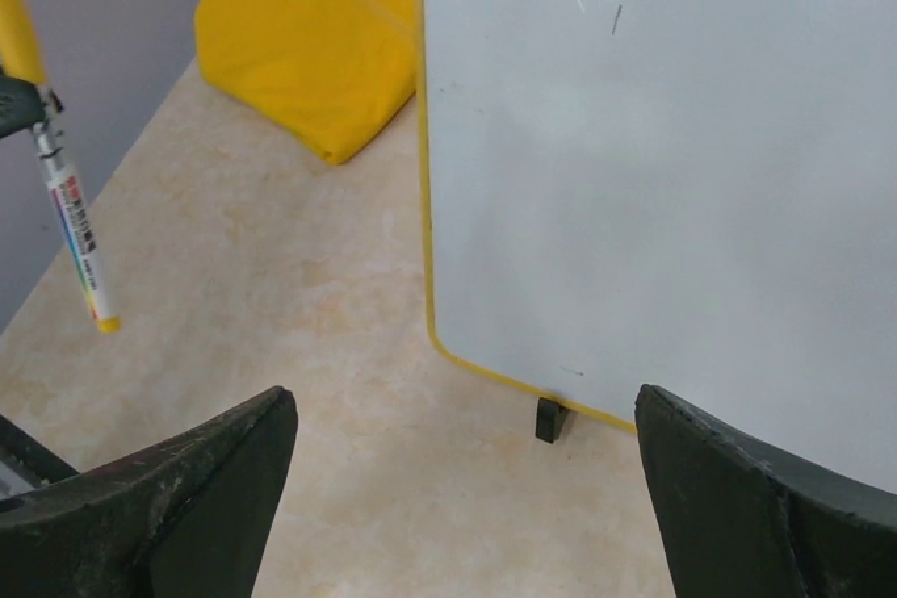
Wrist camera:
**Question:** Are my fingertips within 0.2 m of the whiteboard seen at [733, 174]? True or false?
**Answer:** True.

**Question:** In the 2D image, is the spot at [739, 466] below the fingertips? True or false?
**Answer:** True.

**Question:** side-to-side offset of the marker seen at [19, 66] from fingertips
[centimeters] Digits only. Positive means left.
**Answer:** 15.2

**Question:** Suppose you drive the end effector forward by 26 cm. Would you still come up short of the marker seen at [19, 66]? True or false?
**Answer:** False.

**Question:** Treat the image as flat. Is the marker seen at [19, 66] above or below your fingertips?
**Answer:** Above.

